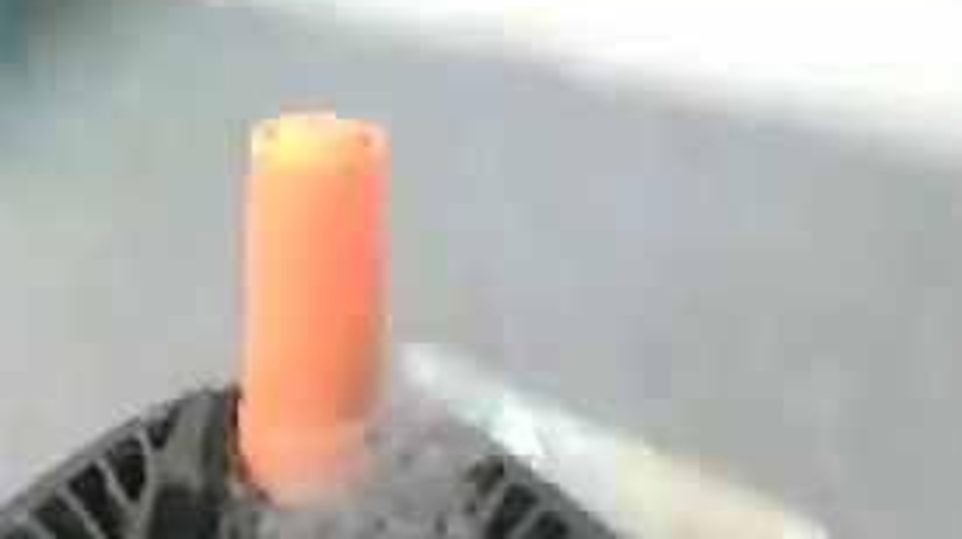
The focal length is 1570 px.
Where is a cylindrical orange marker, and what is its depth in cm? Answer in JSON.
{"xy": [316, 253], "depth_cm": 11.7}
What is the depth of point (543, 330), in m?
0.508
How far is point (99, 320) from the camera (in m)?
0.548
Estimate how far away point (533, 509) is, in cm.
11.5
